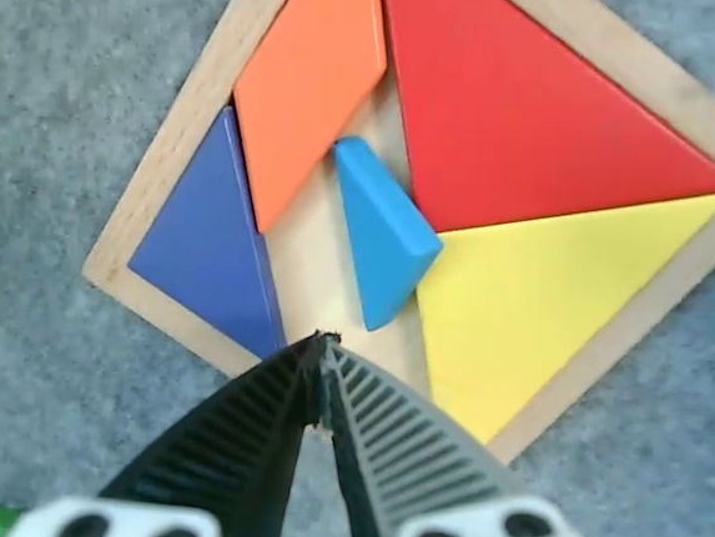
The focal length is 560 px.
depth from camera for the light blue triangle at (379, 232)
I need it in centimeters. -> approximately 12.5 cm
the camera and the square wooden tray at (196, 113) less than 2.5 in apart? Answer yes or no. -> no
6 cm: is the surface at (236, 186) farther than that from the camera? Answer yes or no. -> yes
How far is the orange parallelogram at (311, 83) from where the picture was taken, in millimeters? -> approximately 123 mm
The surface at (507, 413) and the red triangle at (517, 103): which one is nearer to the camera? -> the red triangle at (517, 103)
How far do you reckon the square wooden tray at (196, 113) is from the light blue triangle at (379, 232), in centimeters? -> approximately 5.0 cm
